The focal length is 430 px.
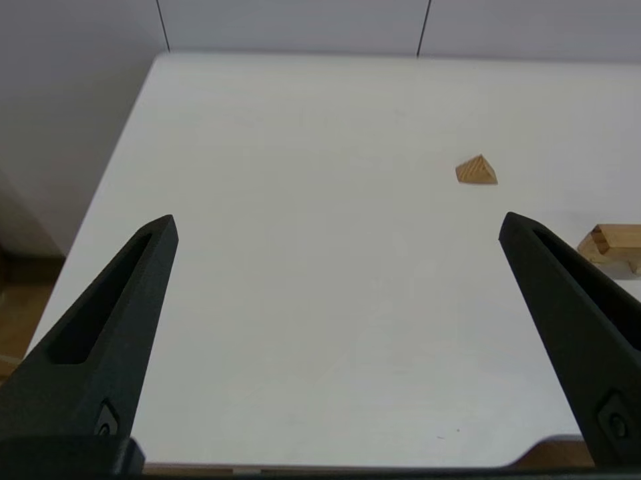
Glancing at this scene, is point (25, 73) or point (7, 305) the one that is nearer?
point (25, 73)

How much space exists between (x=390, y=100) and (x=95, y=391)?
602 millimetres

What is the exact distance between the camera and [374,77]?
647 millimetres

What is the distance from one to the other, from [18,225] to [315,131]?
1027mm

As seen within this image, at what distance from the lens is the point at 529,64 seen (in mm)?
684

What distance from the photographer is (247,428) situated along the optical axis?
33.7 cm

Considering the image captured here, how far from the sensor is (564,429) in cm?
34.5

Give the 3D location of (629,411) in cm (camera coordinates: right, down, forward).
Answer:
(5.3, 2.9, 7.3)

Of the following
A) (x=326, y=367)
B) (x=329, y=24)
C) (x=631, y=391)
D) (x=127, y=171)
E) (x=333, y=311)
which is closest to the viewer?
(x=631, y=391)

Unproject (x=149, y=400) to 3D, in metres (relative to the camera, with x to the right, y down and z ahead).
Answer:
(-0.140, 0.131, 0.347)

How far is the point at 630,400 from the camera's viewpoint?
0.241ft

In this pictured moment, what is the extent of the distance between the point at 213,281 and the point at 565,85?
0.595 metres

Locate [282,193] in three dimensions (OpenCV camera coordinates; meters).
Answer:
(-0.043, -0.053, 0.495)

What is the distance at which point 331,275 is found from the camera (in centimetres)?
42.9

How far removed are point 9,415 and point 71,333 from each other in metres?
0.019

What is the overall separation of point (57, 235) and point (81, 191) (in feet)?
0.738

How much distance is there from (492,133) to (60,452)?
606mm

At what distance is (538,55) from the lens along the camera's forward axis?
0.681 meters

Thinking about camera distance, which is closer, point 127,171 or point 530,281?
point 530,281

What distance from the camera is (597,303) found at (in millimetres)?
89

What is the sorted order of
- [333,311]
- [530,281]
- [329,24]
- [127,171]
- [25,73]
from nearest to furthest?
1. [530,281]
2. [333,311]
3. [127,171]
4. [329,24]
5. [25,73]

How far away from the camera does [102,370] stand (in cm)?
7.2

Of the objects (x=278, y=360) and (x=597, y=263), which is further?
(x=597, y=263)
